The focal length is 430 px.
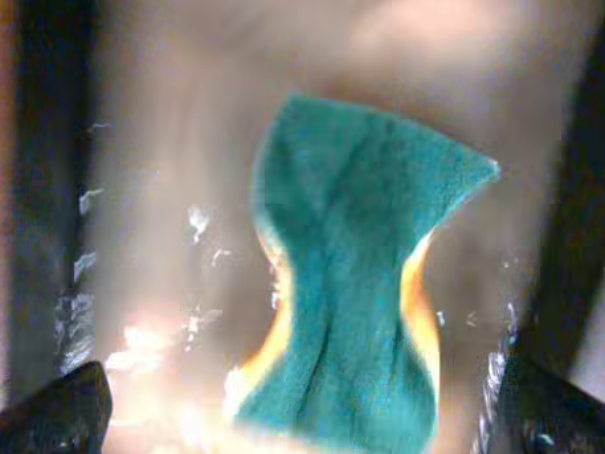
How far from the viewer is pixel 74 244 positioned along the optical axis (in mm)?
176

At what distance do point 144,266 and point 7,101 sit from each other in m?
0.091

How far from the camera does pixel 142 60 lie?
0.163m

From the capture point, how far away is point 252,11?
0.504 ft

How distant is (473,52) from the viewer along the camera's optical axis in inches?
5.63

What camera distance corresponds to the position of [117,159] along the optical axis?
17.0cm

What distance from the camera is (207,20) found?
6.17 inches

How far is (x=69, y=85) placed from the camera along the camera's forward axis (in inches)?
6.78

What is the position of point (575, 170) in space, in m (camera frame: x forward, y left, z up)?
(0.143, -0.092, 0.019)

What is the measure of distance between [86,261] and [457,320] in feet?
0.491

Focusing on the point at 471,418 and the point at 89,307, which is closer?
the point at 471,418

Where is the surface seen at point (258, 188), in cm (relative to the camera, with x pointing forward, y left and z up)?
(15.5, 1.6, 1.4)

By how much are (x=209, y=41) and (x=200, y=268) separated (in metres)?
0.085

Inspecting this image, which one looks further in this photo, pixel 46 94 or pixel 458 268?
pixel 46 94

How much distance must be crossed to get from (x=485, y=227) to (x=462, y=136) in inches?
1.28

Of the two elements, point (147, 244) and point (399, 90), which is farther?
point (147, 244)

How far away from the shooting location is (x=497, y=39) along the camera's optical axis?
14.1 centimetres

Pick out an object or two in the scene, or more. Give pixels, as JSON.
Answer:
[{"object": "sponge", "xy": [347, 258]}]
